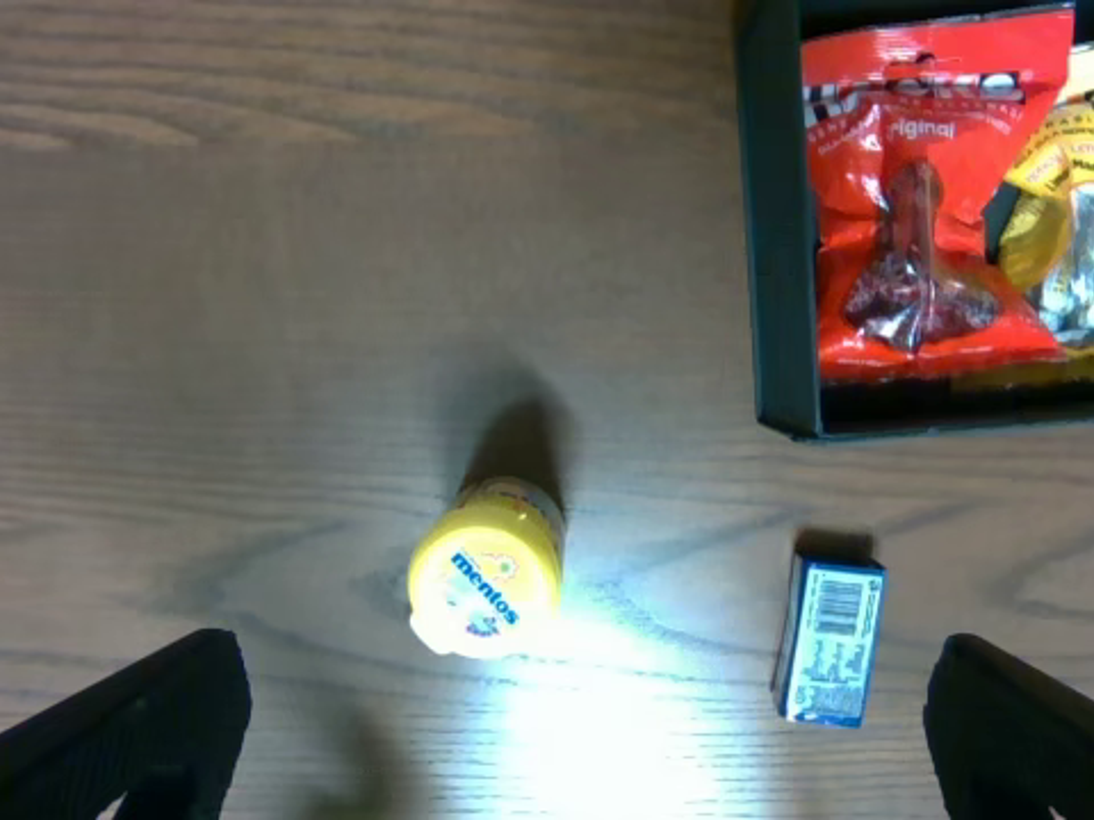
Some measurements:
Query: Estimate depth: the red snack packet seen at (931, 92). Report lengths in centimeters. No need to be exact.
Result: 29
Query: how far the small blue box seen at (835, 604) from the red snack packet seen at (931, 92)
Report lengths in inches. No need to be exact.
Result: 9
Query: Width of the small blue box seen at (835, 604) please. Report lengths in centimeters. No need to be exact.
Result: 4
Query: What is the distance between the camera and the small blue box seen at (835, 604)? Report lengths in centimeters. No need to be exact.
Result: 34
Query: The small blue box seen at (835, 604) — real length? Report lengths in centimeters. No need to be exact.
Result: 8
